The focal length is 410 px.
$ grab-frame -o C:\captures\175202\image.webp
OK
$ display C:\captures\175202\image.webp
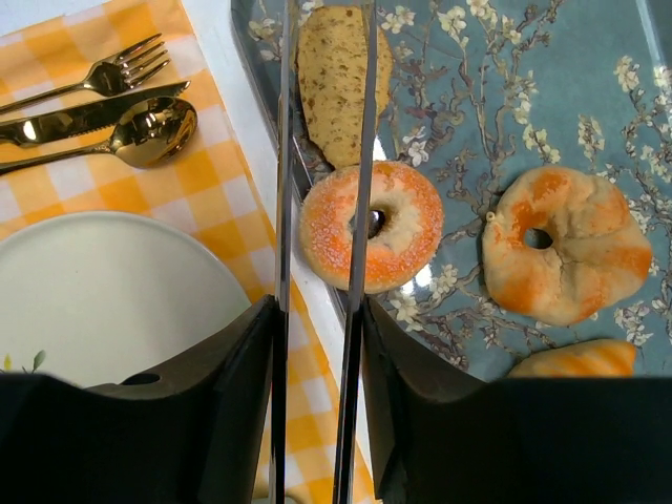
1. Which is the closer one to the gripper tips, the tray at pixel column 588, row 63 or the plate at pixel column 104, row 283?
The plate.
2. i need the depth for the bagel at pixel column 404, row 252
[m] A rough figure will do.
0.26 m.
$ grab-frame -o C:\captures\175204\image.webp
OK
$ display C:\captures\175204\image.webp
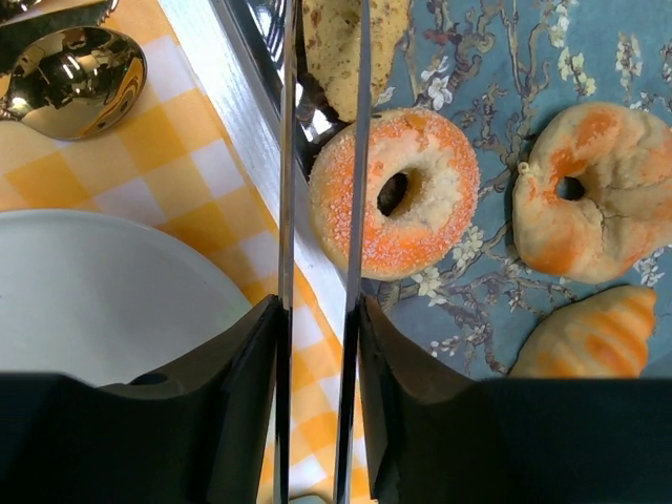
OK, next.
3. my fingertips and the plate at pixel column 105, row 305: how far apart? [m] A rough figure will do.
0.13 m.
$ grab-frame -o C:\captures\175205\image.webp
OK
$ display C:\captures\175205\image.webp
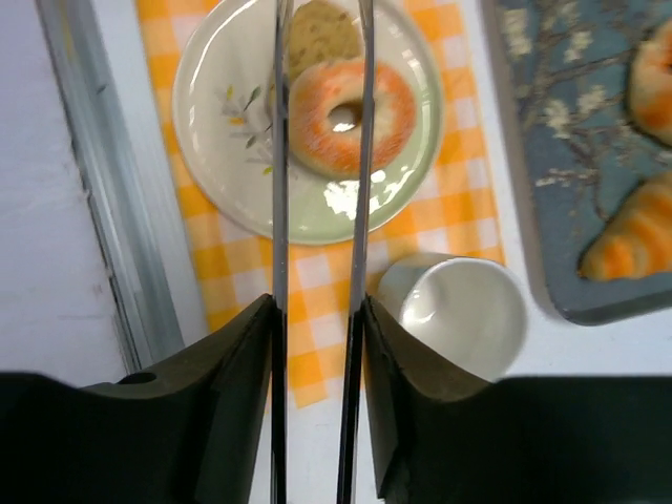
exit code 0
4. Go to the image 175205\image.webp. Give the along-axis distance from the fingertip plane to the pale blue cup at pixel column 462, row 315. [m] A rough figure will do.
0.07 m.
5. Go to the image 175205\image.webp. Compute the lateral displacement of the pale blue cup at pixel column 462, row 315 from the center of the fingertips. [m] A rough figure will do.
0.10 m to the right.
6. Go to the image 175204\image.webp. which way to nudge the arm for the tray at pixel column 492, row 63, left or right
Right.
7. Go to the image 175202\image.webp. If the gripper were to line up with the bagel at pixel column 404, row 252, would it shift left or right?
Right.
